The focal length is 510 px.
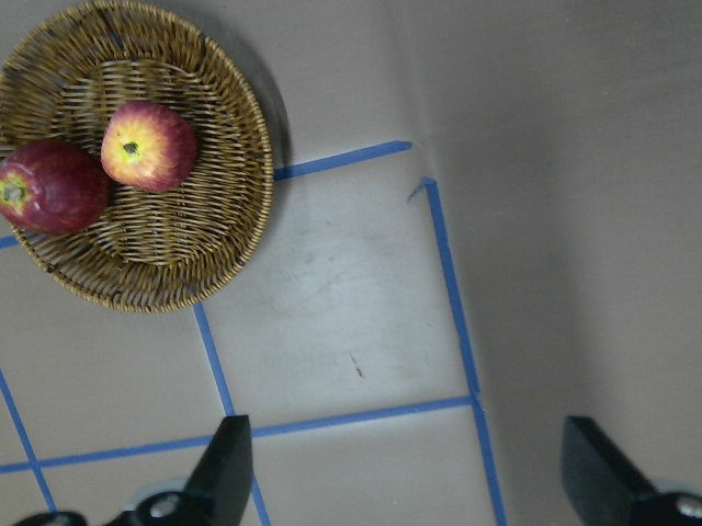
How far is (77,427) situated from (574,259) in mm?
507

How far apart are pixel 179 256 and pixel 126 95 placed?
145 mm

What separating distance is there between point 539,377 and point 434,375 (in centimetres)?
9.2

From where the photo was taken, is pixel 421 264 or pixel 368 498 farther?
pixel 368 498

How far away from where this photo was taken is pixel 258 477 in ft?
1.670

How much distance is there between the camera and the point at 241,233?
1.416 ft

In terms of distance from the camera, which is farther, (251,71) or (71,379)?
(71,379)

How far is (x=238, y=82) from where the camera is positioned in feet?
1.281

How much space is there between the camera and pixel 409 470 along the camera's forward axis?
19.20 inches

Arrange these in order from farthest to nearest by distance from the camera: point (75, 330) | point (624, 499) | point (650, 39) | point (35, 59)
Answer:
1. point (75, 330)
2. point (35, 59)
3. point (650, 39)
4. point (624, 499)

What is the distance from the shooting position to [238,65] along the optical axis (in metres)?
0.425

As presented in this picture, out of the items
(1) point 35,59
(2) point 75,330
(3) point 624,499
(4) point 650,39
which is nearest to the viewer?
(3) point 624,499

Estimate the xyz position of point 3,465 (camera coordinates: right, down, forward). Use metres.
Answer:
(-0.374, 0.214, 0.540)

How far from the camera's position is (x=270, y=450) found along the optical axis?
1.643ft

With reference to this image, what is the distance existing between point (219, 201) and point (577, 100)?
1.005ft

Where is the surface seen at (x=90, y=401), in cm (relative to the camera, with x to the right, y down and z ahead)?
(-26.5, 13.8, 51.2)

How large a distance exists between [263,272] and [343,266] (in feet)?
0.241

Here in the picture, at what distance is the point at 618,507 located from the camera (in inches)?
4.45

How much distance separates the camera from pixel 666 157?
0.402 metres

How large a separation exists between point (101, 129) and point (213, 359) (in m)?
0.230

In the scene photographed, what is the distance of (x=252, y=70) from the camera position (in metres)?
0.424

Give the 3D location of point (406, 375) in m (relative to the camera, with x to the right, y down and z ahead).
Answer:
(0.048, 0.102, 0.467)

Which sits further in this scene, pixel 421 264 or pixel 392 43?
pixel 421 264
